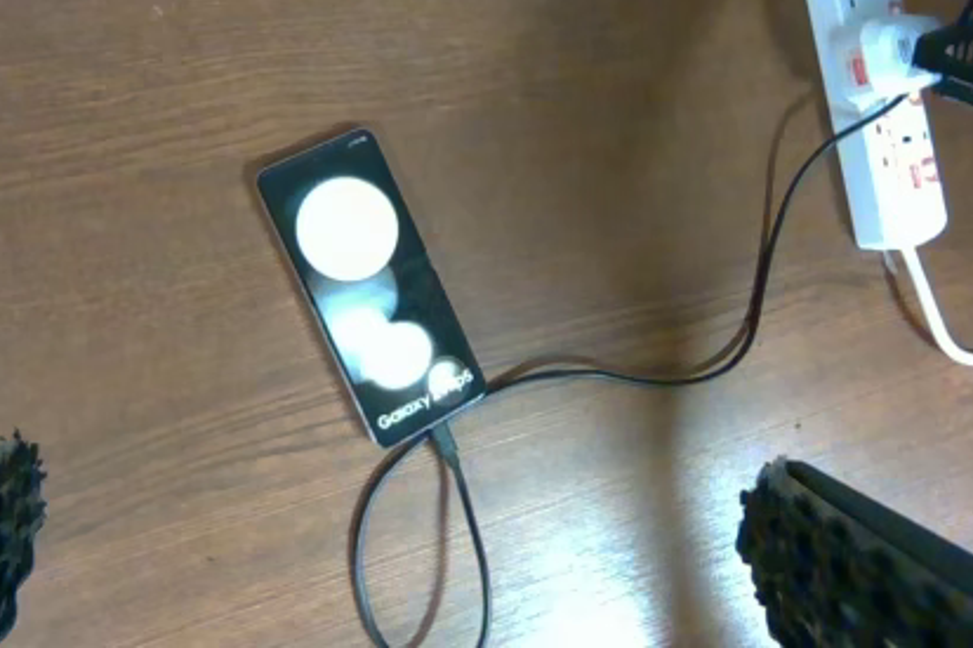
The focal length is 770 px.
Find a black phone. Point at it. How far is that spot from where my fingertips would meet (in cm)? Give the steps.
Where the fingertips would meet: pixel (400, 496), depth ≈ 9.5 cm
Black phone: pixel (347, 234), depth ≈ 41.6 cm
Ahead = object depth - fingertip depth = 41.6 - 9.5 = 32.1 cm
Right of the fingertips ≈ -3.2 cm
Down from the fingertips ≈ -2.9 cm
Straight-line distance = sqrt(ahead^2 + right^2 + down^2) = sqrt(32.1^2 + (-3.2)^2 + (-2.9)^2) = 32.4 cm
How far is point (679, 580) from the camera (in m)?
0.473
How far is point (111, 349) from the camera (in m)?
0.387
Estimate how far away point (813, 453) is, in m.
0.510
